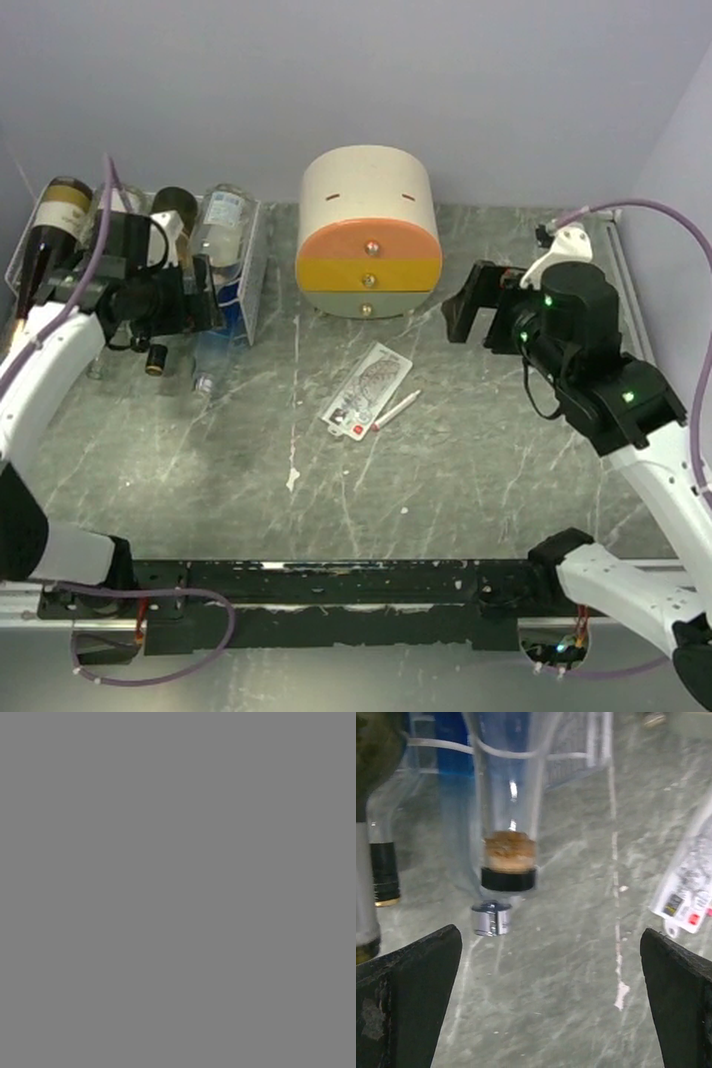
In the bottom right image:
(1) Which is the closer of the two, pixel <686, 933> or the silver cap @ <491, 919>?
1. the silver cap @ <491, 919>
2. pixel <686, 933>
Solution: 1.
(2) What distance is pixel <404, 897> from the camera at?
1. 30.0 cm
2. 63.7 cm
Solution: 1.
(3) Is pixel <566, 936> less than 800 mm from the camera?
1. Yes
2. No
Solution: 1.
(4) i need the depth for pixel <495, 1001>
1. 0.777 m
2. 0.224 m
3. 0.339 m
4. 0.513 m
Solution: 3.
